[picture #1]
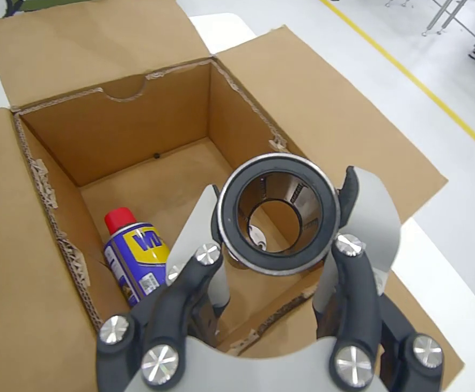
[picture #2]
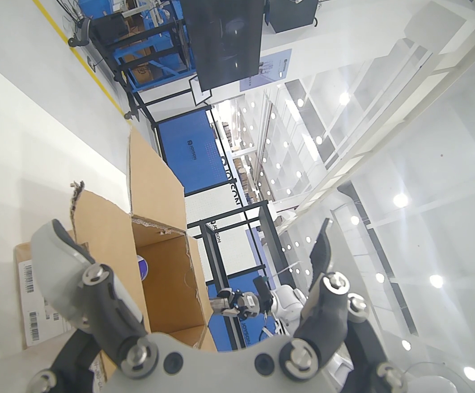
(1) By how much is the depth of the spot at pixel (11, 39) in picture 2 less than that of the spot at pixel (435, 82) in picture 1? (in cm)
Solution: 81.4 centimetres
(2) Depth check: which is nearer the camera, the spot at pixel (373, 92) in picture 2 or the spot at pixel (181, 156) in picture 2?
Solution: the spot at pixel (181, 156) in picture 2
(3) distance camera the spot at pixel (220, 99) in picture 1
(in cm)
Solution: 36.4 centimetres
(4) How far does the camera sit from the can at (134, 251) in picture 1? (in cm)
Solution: 29.8 centimetres
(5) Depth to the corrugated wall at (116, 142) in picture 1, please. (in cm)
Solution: 36.5 centimetres
